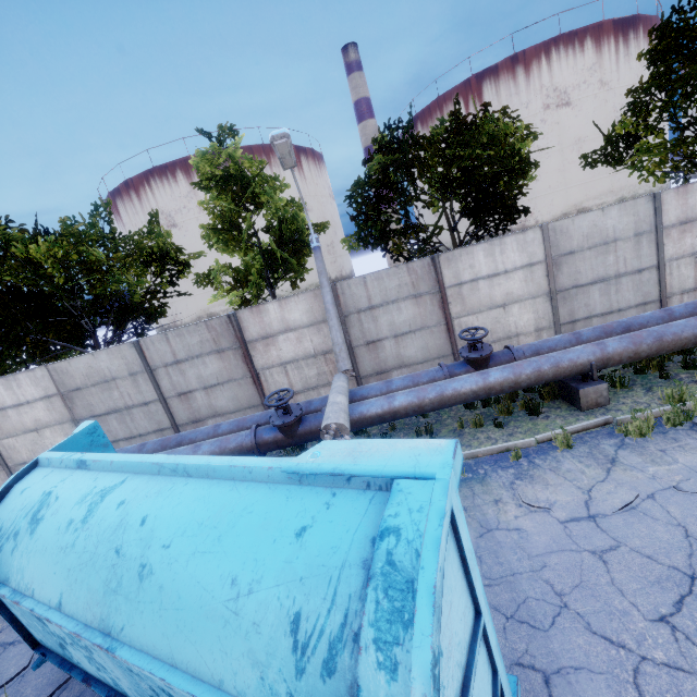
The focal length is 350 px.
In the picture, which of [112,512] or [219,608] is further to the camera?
[112,512]

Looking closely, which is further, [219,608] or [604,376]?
[604,376]

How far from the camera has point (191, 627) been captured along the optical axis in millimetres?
2295

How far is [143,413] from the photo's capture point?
10.5 metres

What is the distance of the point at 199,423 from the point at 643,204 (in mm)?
13687

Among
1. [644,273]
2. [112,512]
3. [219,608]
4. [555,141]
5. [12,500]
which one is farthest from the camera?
[555,141]

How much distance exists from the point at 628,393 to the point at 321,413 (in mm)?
6534

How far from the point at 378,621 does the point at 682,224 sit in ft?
40.4

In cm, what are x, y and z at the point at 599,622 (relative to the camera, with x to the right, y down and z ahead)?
(261, 285, 362)

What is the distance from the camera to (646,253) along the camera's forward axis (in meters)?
9.34

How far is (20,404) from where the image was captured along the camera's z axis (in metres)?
10.6

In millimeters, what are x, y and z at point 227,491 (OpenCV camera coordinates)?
(-1011, 1193, 2902)

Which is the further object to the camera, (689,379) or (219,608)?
(689,379)

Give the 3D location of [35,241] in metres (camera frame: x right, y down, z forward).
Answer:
(-10.09, -3.46, 11.23)

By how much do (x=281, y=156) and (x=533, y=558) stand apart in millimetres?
9093

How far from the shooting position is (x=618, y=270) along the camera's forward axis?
946 cm

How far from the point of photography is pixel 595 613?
12.2ft

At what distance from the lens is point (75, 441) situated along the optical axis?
5.31m

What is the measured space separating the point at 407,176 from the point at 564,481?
12408 millimetres

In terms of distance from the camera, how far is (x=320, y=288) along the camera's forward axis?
9406 millimetres

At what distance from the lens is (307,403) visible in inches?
331

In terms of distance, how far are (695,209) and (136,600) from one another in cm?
1359

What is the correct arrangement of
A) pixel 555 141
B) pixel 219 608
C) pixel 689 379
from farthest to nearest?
pixel 555 141 > pixel 689 379 > pixel 219 608
